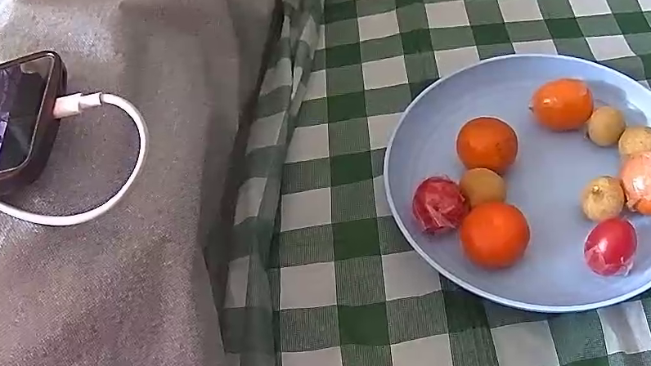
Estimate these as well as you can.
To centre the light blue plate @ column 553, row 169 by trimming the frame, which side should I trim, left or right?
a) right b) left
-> b
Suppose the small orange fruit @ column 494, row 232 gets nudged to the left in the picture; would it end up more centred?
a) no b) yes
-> b
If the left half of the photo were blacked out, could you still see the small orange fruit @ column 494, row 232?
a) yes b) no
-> a
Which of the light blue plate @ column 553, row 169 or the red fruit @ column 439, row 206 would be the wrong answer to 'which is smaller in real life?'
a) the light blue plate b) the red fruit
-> a
